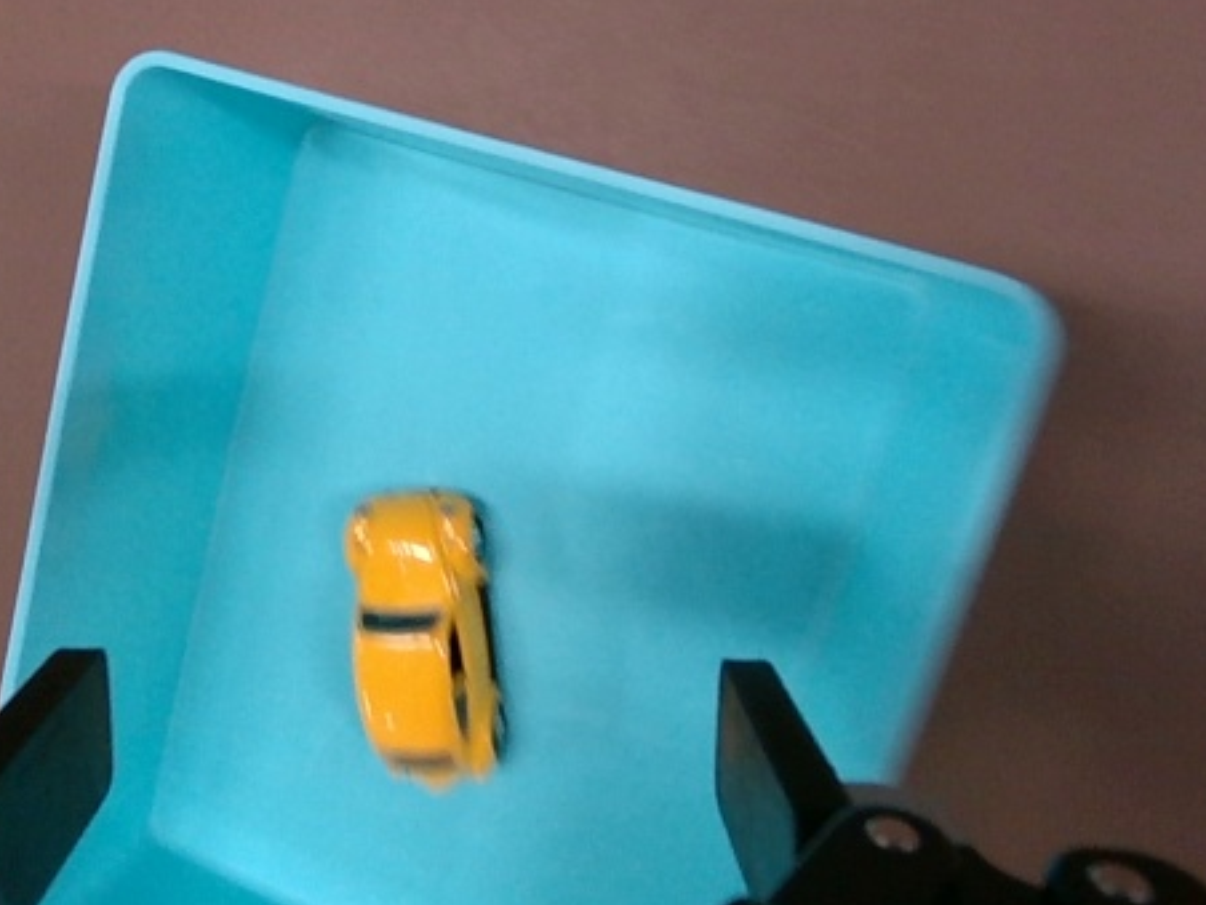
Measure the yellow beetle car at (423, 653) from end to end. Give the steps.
True size ≈ 10.7 cm
Edges: (404, 491), (439, 788)
Size in pixels = √((439 - 404)² + (788 - 491)²) = 299 px
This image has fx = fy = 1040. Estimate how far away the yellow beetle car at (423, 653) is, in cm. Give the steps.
Depth = focal length · true size / size in pixels = 1040 · 10.7 / 299 = 37.2 cm
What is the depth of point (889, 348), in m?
0.330
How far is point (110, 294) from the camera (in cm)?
30.3
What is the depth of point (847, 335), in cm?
33.3
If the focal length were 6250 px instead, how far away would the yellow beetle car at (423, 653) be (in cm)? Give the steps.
Depth = focal length · true size / size in pixels = 6250 · 10.7 / 299 = 223.7 cm
